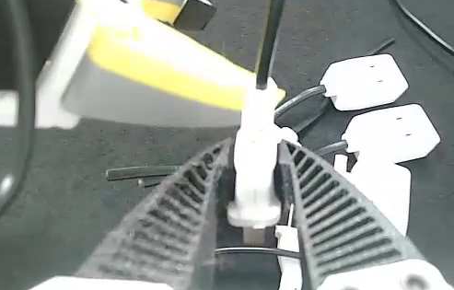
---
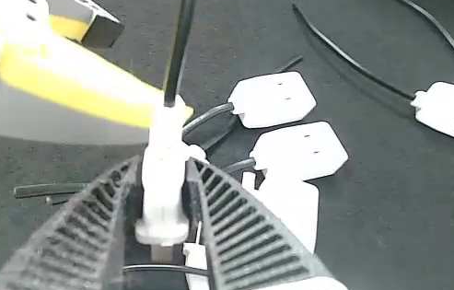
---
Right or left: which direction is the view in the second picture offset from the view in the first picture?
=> Right.
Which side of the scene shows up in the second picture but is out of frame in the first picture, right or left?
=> Right.
